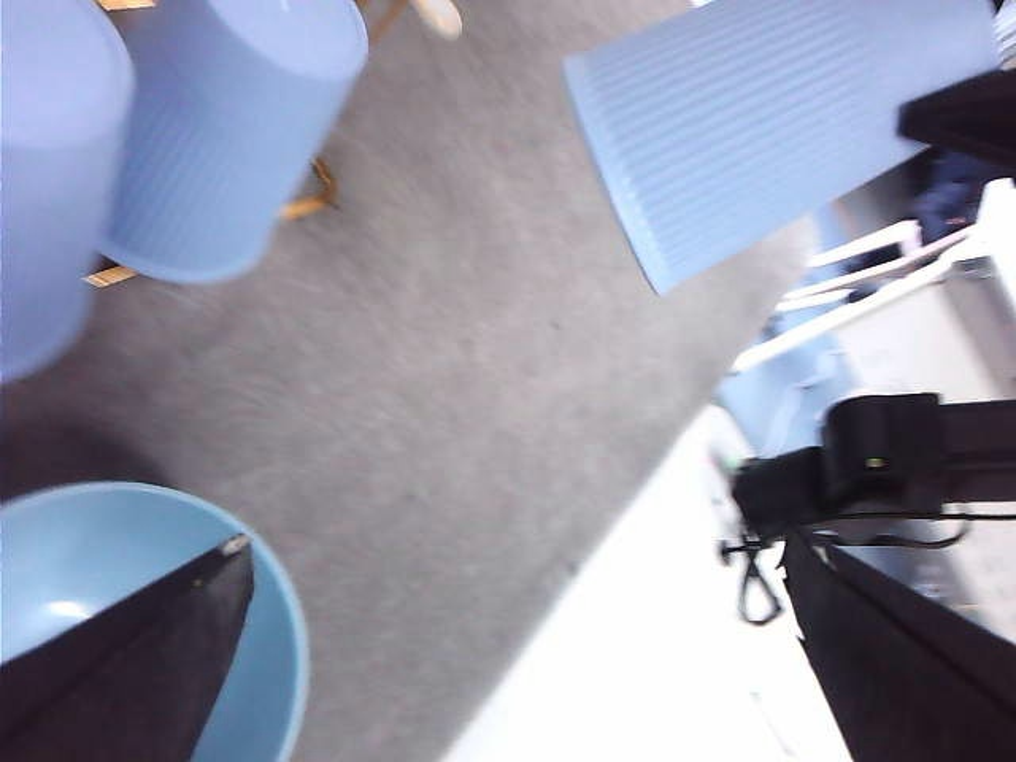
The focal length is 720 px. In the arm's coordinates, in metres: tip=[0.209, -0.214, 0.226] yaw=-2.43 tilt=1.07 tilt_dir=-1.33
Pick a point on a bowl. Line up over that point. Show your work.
Bowl: at (277, 650)
Where the gripper would land: (150, 699)
Gap right in the image: about 0.024 m
Gap up in the image: about 0.012 m
Image right, in the arm's axes = (cos(yaw), sin(yaw)) = (cos(-2.43), sin(-2.43)) = (-0.757, -0.653)
Image up, in the arm's axes = (-sin(yaw), cos(yaw)) = (0.653, -0.757)
Move = gap right * image right + gap up * image up = 0.024 * (-0.757, -0.653) + 0.012 * (0.653, -0.757) = (-0.010, -0.025) m
Target = tip + move = (0.209, -0.214) + (-0.010, -0.025) = (0.199, -0.239) m
Length of the move = sqrt((-0.010)^2 + (-0.025)^2) = 0.027 m
Lined up to begin with (within 0.02 m)? 0.027 >= 0.02, so no
